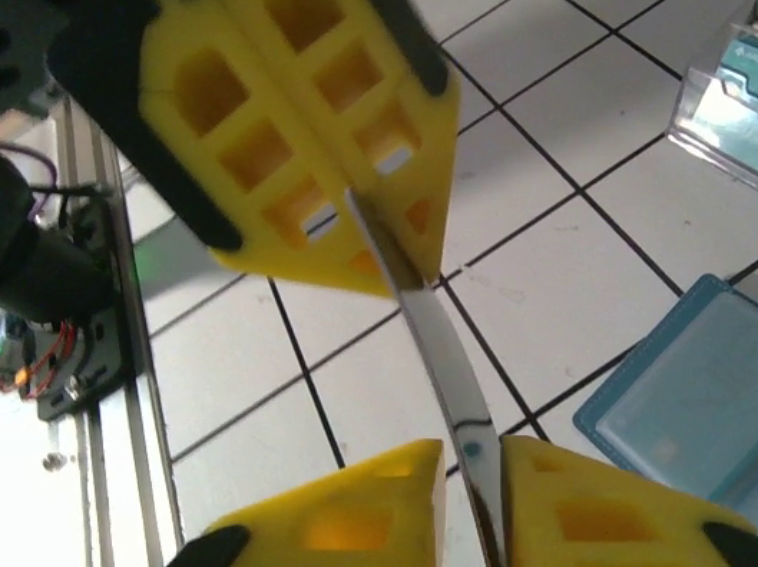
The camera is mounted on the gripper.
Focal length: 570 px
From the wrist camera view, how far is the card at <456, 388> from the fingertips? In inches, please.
0.5 inches
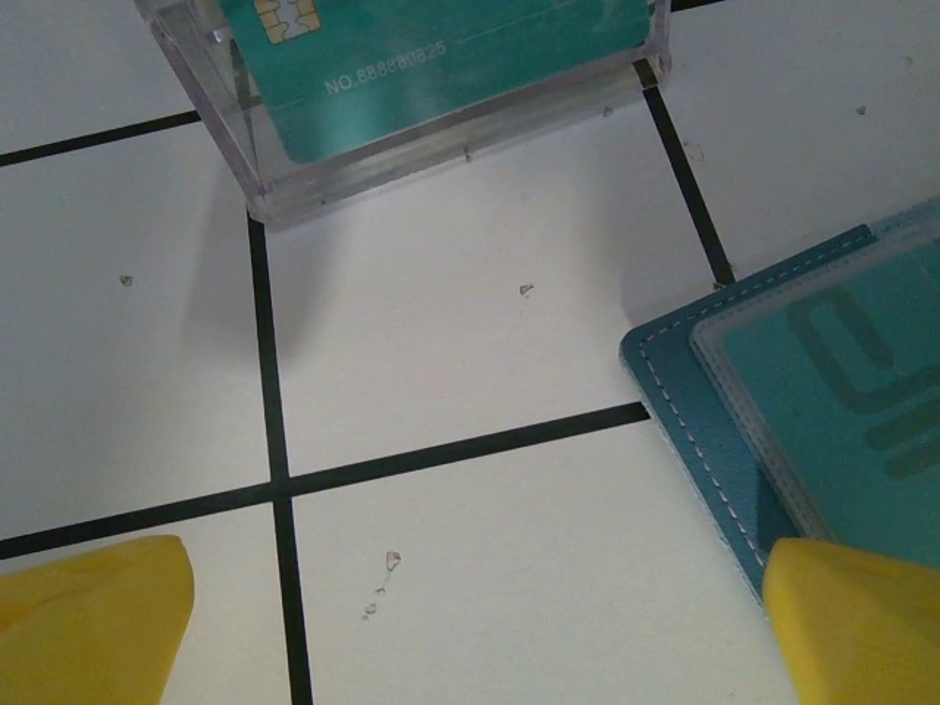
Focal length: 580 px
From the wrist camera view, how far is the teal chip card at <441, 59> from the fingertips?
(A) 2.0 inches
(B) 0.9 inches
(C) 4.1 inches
C
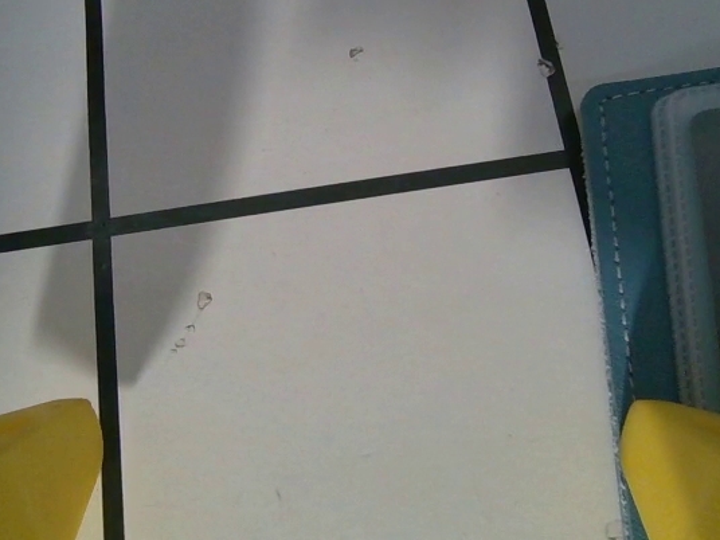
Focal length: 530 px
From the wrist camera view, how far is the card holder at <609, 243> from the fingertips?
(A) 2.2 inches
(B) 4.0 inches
A
